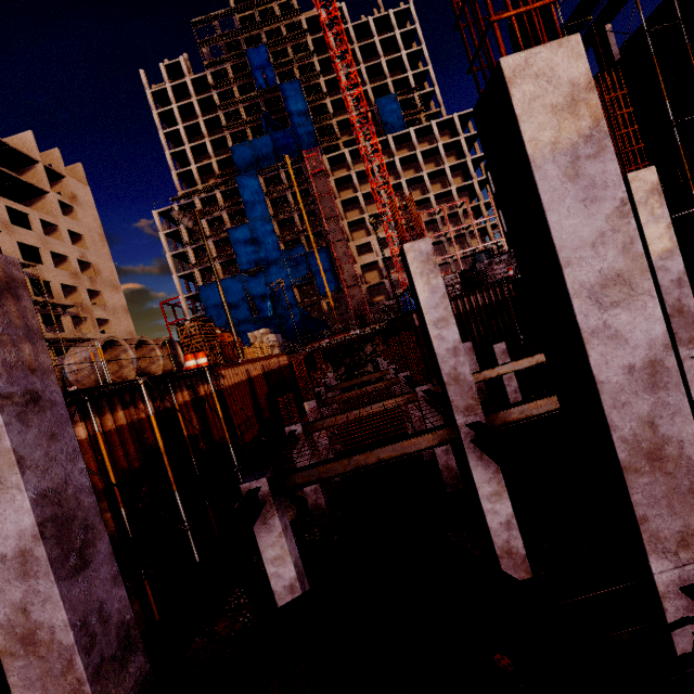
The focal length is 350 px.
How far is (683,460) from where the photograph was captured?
2586mm

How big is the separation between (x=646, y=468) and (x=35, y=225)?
55.4 m

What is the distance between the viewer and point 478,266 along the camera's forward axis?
33.2 meters

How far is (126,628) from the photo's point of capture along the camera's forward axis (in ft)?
10.4

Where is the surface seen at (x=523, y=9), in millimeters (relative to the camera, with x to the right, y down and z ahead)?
(1306, -2504, 2572)

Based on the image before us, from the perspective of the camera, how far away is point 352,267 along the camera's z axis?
5897 centimetres

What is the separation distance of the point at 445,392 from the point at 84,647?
6.80 m

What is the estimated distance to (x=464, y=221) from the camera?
61281 mm

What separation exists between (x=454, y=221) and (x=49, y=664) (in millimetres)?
71554

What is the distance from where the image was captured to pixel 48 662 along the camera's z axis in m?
2.71

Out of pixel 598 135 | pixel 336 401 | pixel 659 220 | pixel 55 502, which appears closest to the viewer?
pixel 598 135

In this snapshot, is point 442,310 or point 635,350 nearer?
point 635,350

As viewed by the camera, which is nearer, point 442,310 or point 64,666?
point 64,666

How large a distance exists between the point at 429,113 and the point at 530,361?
69.4m

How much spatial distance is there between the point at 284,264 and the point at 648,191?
56.7m

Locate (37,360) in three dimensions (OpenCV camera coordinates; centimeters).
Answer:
(-278, 12, 312)

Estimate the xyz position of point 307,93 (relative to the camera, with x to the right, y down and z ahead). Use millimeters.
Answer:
(-7721, -49391, 67688)

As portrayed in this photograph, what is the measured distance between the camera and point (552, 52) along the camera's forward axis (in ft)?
8.33

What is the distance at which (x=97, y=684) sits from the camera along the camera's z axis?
9.10 ft

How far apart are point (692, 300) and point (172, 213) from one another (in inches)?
1039

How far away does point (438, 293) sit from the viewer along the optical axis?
7551 mm

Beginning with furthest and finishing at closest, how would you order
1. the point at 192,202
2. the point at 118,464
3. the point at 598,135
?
1. the point at 192,202
2. the point at 118,464
3. the point at 598,135
